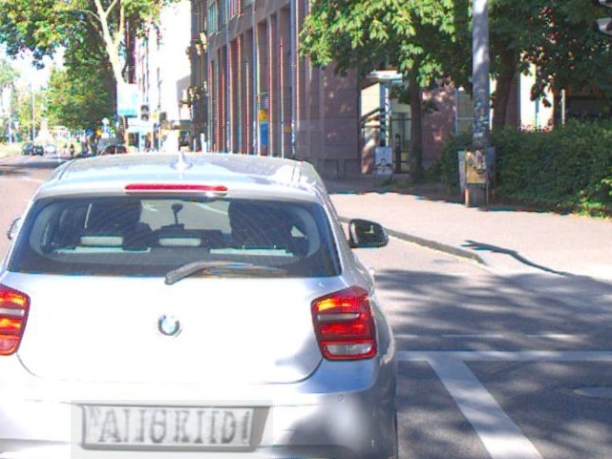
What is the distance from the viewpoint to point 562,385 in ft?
32.2

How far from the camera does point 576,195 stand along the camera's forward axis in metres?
30.0

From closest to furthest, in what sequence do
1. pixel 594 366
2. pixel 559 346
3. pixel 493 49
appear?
pixel 594 366 → pixel 559 346 → pixel 493 49

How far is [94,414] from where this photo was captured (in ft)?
19.7

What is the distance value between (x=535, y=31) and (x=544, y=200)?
5752 mm

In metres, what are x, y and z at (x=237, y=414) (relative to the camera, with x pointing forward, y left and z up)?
(5.70, 0.25, -0.65)

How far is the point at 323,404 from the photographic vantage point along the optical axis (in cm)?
556

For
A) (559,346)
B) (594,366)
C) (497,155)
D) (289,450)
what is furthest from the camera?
(497,155)

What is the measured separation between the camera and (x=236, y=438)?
18.7 ft

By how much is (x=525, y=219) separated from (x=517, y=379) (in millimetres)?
17823

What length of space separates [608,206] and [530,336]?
16.0m

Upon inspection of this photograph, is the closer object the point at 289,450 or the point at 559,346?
the point at 289,450

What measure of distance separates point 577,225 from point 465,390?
54.6ft

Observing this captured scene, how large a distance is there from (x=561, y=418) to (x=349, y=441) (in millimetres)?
3167

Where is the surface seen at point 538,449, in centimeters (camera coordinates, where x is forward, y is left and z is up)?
(768, -113, -102)

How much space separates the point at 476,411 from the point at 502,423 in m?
0.31

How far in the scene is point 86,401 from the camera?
551 cm

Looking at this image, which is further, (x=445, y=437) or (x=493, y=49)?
(x=493, y=49)

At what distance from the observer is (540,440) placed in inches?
311

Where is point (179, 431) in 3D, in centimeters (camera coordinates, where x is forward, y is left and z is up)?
(579, 47, -72)

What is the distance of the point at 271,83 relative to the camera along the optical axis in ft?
247

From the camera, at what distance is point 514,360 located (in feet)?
35.8
